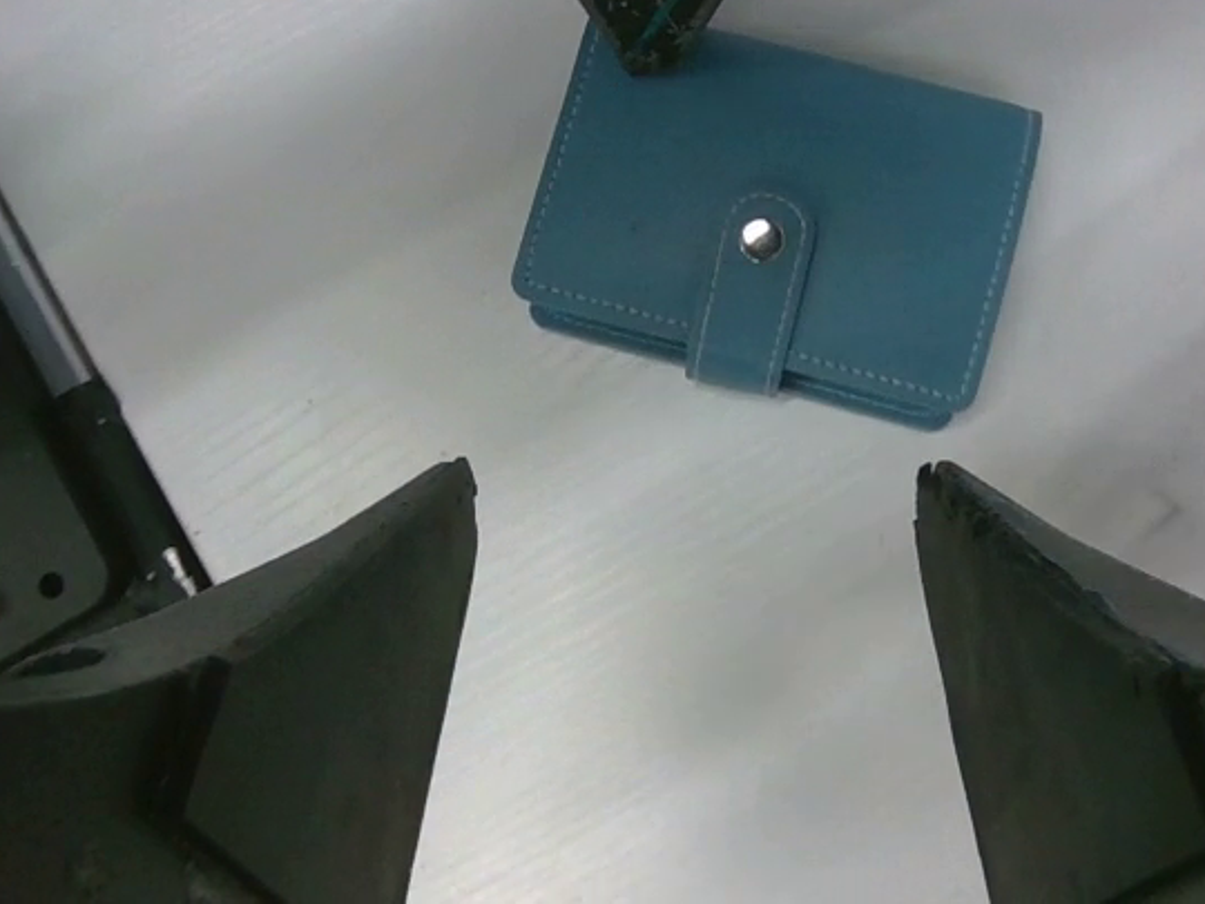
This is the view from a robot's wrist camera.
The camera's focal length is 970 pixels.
Hey, how wide's the card holder? [millimetres] Reply in plain English. -> About 101 millimetres, judging by the image.
How far into the scene is the card holder, counting from the camera? [millimetres] Reply in plain English. -> Around 203 millimetres.
